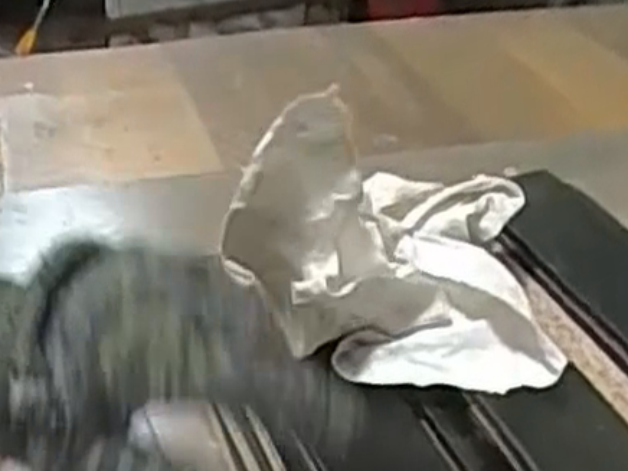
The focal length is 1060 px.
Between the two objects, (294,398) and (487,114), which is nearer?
(294,398)

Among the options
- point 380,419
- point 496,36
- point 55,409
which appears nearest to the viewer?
point 55,409

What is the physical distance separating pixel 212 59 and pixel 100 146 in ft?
0.58

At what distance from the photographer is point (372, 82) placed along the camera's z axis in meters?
1.07

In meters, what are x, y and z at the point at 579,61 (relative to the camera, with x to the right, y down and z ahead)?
(0.277, -0.182, 1.124)

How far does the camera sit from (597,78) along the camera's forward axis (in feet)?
3.72

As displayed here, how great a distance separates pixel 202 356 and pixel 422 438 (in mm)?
153

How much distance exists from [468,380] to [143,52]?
64.7 cm

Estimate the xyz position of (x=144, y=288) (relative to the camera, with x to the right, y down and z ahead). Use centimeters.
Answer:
(-6.0, 1.9, 37.4)

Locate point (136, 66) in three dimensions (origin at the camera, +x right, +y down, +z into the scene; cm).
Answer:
(-17.4, -16.5, 103.7)

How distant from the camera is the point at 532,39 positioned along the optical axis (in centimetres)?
110.5

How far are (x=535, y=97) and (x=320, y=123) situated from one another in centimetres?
74.5

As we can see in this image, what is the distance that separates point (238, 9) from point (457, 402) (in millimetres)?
1614

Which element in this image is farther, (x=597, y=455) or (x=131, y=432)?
(x=597, y=455)

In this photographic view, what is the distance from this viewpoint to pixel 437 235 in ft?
1.70

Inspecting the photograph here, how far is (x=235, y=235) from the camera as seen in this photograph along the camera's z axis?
49.5cm

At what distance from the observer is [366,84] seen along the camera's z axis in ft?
3.52

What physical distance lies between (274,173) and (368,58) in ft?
2.11

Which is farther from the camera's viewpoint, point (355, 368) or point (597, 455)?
point (355, 368)

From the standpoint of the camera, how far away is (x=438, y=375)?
490 mm

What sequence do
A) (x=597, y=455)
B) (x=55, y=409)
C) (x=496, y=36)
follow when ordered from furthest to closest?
(x=496, y=36)
(x=597, y=455)
(x=55, y=409)

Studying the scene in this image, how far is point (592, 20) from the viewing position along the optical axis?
3.626 feet

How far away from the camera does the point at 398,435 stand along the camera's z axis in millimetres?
483
